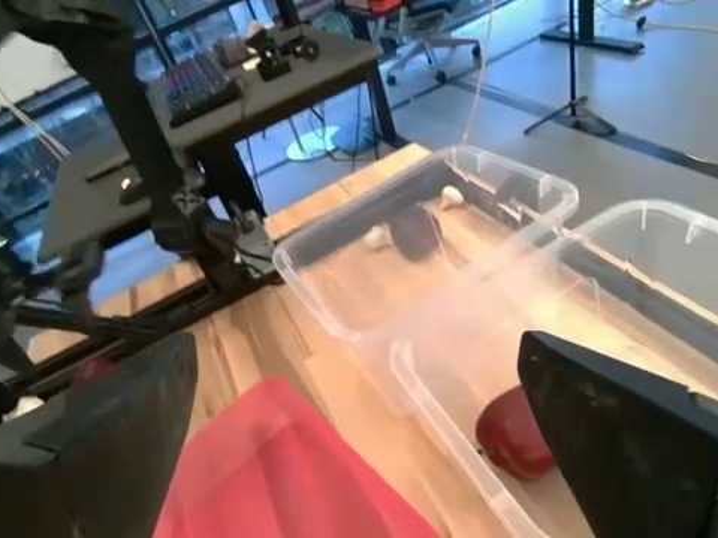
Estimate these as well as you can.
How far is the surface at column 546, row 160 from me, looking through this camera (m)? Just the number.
2.321
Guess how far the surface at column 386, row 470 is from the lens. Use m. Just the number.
0.453
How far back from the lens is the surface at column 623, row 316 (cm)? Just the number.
50.3
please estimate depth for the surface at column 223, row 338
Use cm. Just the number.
65.9
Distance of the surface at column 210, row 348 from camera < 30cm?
Nope.
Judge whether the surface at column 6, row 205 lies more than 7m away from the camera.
Nope.
